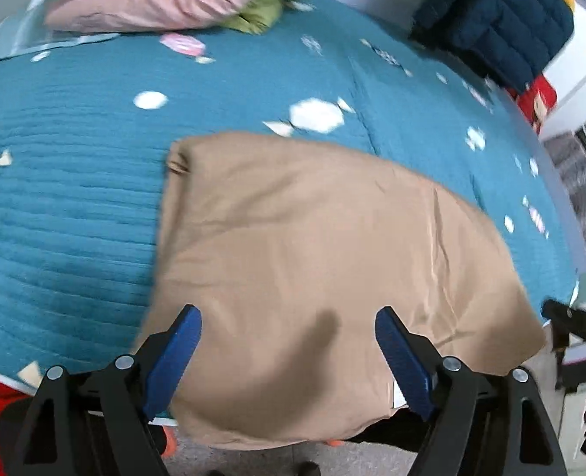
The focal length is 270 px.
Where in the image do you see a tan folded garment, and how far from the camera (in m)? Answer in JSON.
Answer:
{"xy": [314, 254], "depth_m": 0.184}

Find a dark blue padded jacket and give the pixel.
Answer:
(501, 16)

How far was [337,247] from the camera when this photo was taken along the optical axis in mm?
192

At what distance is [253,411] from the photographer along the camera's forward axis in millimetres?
143

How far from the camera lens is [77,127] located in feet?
0.747

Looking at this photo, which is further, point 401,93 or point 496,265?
point 401,93

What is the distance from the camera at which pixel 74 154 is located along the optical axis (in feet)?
0.709

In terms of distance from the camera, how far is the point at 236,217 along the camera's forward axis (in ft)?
0.594

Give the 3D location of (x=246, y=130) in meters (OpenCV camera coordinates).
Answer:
(-0.055, -0.127, 0.296)

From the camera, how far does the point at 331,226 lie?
7.76 inches

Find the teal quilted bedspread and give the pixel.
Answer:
(50, 220)

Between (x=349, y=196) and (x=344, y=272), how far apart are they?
2.53 inches

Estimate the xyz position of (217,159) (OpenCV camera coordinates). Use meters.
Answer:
(-0.060, -0.063, 0.201)

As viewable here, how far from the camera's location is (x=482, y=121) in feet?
2.036

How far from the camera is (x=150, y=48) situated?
31.8 centimetres

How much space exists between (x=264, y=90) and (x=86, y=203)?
0.274m

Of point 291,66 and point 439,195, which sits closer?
point 439,195

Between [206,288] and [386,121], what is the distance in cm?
39.0

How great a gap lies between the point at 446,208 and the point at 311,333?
7.72 inches
